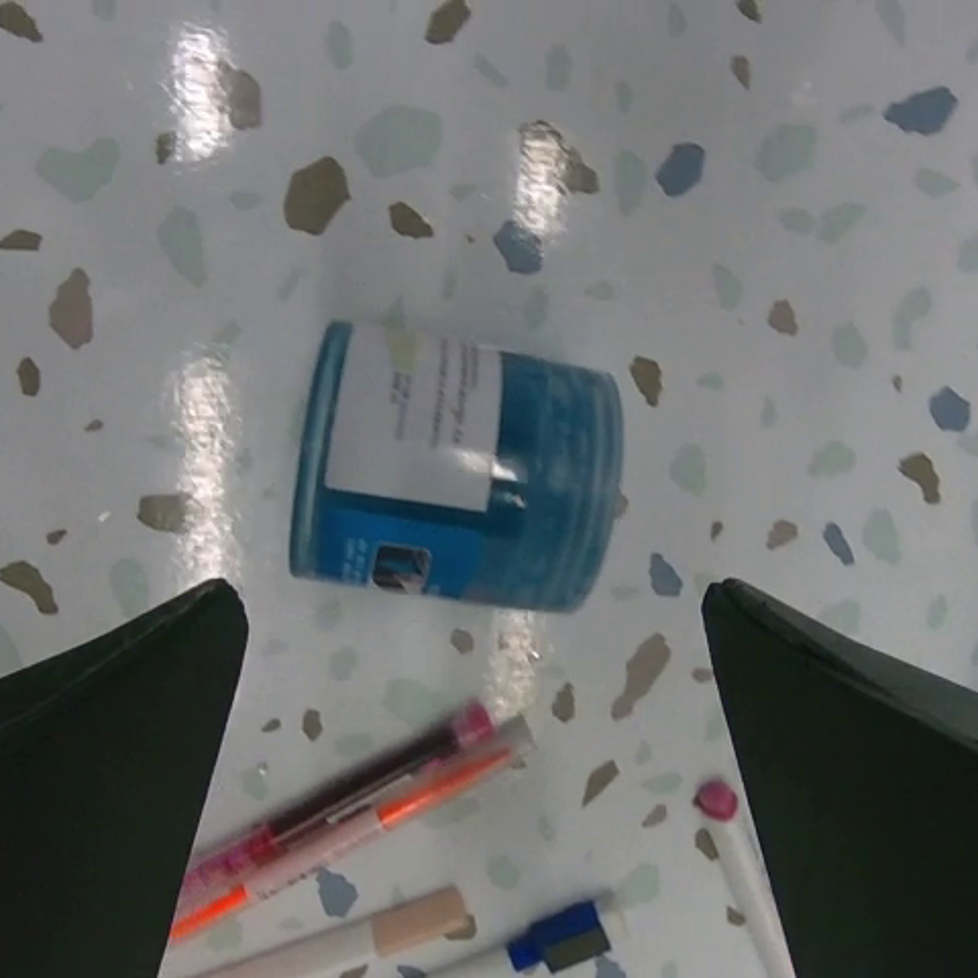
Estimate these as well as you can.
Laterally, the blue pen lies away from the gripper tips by 36 millimetres to the right.
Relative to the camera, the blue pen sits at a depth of 264 millimetres.
